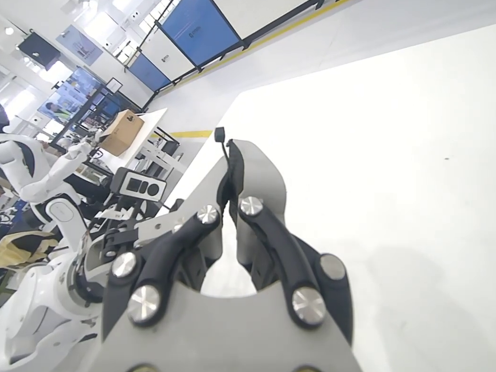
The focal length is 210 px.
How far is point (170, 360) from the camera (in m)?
0.049
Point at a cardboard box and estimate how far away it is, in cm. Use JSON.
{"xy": [122, 132], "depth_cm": 161.3}
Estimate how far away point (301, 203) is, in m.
0.332
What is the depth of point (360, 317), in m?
0.214
